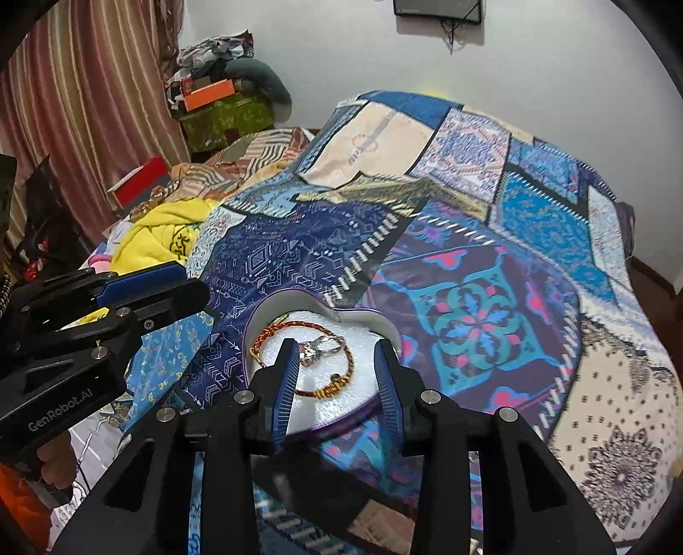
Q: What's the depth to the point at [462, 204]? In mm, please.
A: Close to 294 mm.
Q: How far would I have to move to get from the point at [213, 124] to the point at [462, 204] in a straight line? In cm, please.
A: Estimated: 143 cm.
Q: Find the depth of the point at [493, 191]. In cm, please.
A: Roughly 40 cm from the viewpoint.
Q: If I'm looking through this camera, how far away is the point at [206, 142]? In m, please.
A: Around 1.30 m.
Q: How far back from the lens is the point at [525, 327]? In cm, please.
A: It's 16 cm away.
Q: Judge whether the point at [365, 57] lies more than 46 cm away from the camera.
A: Yes.
